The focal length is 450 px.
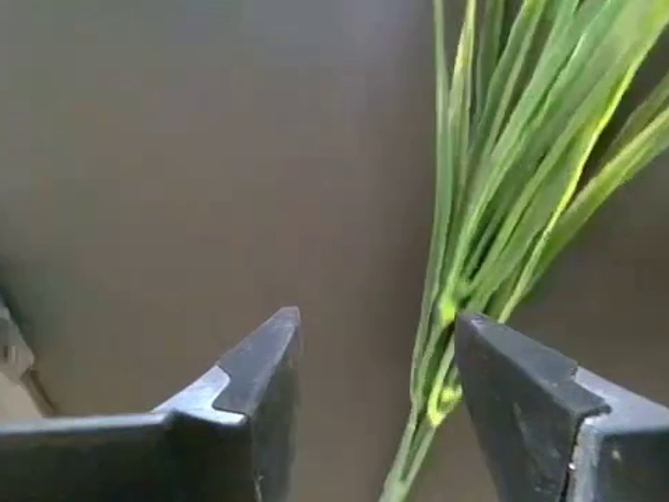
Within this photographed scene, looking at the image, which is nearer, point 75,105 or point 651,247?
point 651,247

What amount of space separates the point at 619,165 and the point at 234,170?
109mm

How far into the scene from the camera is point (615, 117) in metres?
0.095

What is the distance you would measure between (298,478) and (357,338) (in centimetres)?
5.8

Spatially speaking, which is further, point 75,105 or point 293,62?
point 75,105

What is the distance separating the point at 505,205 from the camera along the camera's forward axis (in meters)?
0.100

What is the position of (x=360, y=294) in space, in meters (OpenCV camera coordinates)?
(0.008, 0.013, 0.138)

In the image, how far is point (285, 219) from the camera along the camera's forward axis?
0.145 metres

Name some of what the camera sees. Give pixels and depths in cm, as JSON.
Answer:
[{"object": "green stems", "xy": [443, 321], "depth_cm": 10.9}]

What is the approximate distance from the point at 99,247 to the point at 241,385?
0.453 ft

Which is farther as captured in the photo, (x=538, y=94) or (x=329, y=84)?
(x=329, y=84)

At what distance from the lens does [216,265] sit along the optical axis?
158mm

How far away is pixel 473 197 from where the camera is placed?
0.103 meters

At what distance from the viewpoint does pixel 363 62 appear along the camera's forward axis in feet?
0.418

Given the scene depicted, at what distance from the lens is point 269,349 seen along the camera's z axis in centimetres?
8.0

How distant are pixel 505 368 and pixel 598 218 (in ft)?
0.155

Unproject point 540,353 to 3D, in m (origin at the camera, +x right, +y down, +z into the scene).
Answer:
(0.037, 0.018, 0.079)

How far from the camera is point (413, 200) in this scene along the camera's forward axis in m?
0.127
